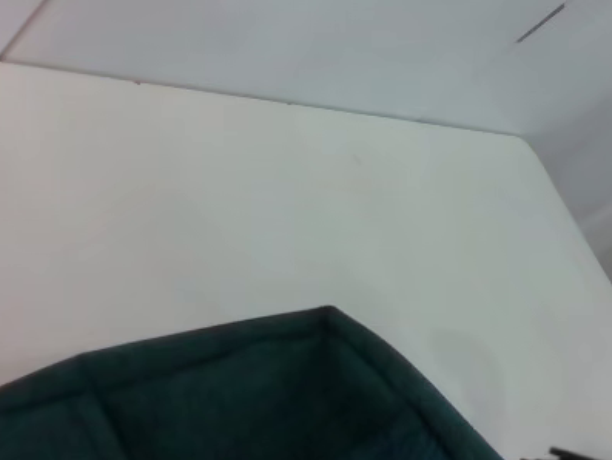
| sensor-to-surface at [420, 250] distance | 63.9 centimetres |
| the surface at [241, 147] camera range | 55.3 centimetres |
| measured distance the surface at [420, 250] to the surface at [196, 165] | 19.1 centimetres |
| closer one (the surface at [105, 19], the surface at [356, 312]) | the surface at [105, 19] |
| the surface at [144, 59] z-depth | 49.9 centimetres |
